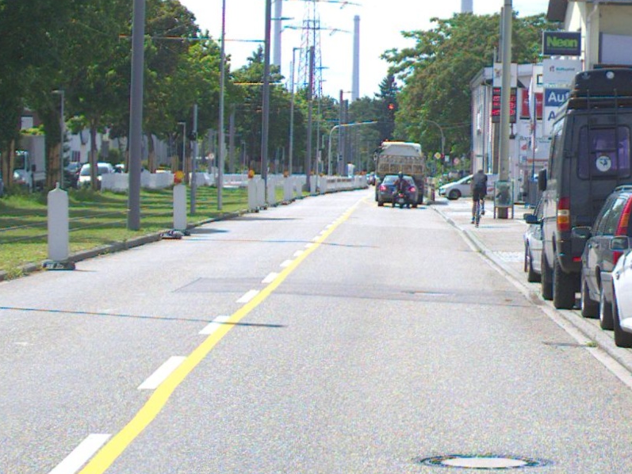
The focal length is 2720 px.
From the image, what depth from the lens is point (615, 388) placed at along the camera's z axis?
1975cm

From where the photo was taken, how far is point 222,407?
17.4m

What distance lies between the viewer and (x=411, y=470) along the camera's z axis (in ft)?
46.5

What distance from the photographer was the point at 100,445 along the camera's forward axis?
15.3 meters

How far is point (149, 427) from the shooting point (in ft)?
52.7

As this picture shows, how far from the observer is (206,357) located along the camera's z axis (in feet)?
70.6

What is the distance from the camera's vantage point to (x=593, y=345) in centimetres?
2554

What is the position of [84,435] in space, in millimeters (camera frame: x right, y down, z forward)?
(-1336, 1142, 15805)

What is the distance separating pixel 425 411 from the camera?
17.6 meters

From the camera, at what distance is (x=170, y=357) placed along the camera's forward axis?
21607 mm

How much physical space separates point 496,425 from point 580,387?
3.33 meters

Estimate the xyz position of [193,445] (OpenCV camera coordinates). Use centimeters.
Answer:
(-69, 116, 1533)

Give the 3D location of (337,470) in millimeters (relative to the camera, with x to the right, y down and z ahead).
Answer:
(111, 1207, 14144)

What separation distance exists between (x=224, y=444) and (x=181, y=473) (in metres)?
1.25
